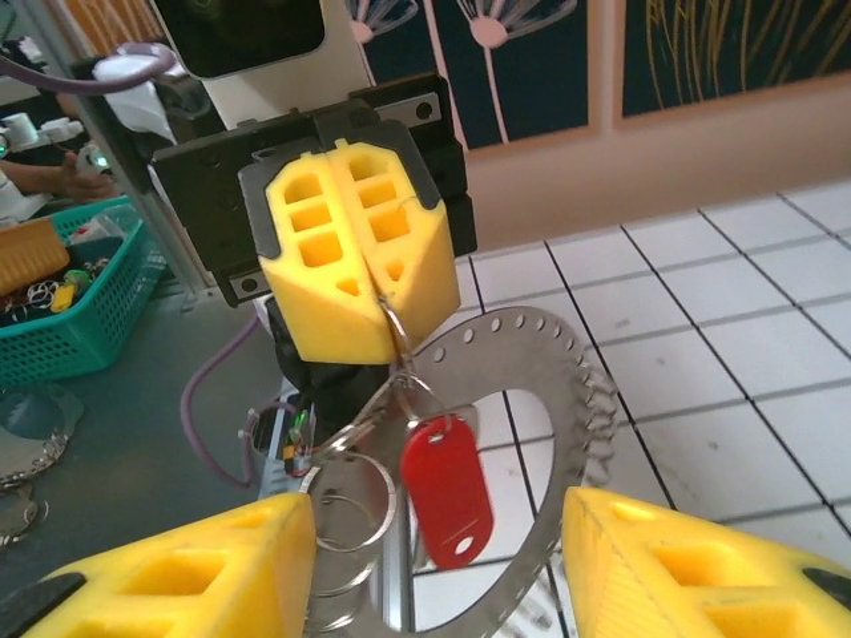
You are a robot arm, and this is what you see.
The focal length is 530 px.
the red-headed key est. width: 19 millimeters.
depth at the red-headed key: 126 millimeters.
